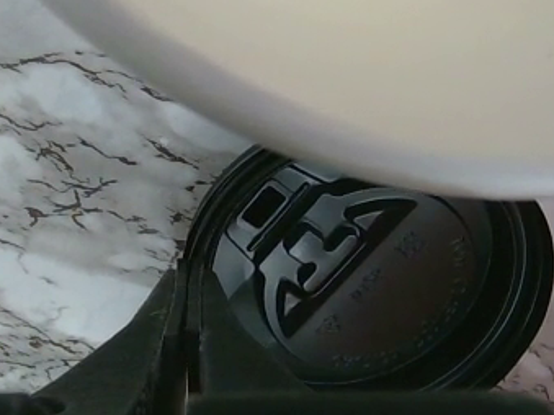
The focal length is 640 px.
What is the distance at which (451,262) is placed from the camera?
183 mm

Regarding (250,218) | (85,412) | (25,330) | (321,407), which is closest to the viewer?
(321,407)

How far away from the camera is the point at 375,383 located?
0.19m

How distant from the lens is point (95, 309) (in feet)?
0.62

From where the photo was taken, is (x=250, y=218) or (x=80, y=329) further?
(x=80, y=329)

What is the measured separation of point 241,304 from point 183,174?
0.04 metres

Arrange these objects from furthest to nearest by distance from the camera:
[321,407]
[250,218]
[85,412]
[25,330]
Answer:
[25,330] > [250,218] > [85,412] > [321,407]

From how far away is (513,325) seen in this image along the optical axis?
181 mm

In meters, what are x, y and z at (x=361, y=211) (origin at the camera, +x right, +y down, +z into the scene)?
(0.022, 0.001, 0.171)

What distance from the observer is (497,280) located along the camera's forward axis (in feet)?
0.60

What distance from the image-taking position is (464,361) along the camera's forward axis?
18.5 centimetres

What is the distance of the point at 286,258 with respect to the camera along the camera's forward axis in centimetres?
17.0

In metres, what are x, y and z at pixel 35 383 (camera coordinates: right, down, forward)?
(-0.076, 0.055, 0.196)

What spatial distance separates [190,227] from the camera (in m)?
0.17

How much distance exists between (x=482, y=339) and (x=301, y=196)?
0.07 m

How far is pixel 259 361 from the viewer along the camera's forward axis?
9.1 cm

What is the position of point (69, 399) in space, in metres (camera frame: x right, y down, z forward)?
(-0.025, 0.023, 0.074)

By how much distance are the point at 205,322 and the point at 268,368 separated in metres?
0.02

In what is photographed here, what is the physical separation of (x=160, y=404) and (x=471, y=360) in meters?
0.13

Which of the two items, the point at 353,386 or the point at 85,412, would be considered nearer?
the point at 85,412

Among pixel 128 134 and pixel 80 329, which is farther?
pixel 80 329

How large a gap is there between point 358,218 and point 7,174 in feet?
0.31

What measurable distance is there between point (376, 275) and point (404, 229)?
15 millimetres
